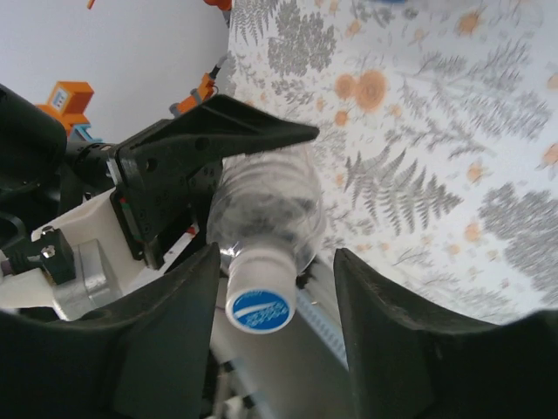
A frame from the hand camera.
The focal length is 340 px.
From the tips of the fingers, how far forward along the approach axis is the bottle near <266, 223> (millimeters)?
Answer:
Roughly 22 millimeters.
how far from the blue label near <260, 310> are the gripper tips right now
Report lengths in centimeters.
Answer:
The gap is 2.5 centimeters.
